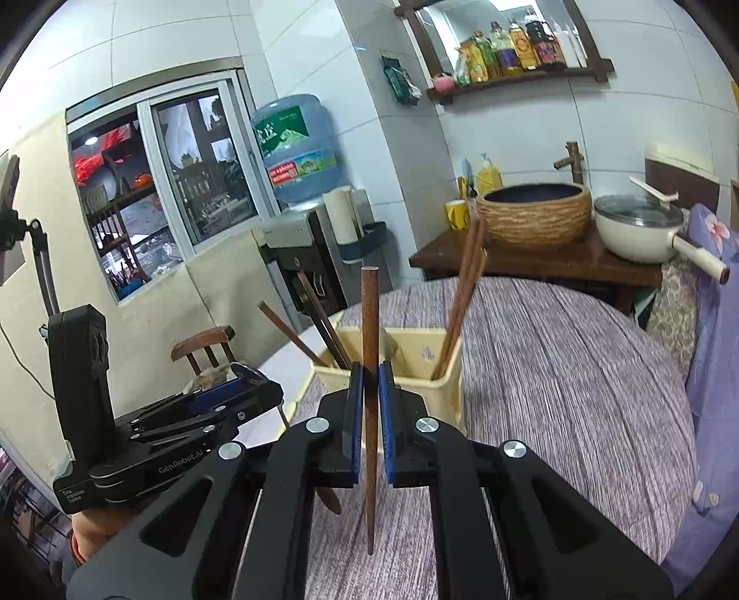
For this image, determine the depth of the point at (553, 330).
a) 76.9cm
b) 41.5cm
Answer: b
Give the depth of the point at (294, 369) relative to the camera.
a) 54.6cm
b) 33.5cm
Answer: a
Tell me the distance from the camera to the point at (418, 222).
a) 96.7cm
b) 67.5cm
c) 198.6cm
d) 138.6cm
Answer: a
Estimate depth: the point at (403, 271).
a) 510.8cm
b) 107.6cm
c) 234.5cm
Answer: b
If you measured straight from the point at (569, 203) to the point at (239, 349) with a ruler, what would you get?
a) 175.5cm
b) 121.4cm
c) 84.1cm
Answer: b
